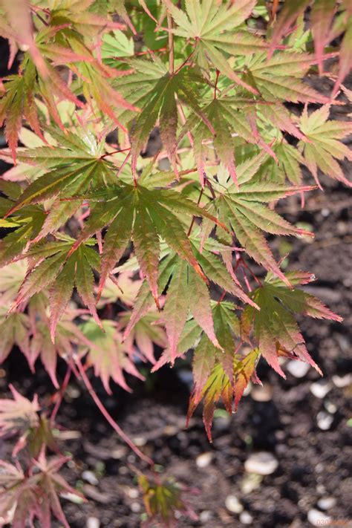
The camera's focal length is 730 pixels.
what is distance between the japanese maple leaf @ (140, 226) and the white pebble @ (261, 463)
Report lengths in cm. Answer: 31.5cm.
How long is the white pebble @ (261, 463) in reality, in cm? Answer: 2.7cm.
narrower than 3cm, the japanese maple leaf @ (140, 226)? True or false? Answer: False.
I'd like to know the width of the white pebble @ (261, 463). Report lengths in cm. Answer: 1.8cm.
From where this photo was taken, how far away is the red-tinged leaf @ (147, 249), in cm? Answer: 33.0cm.
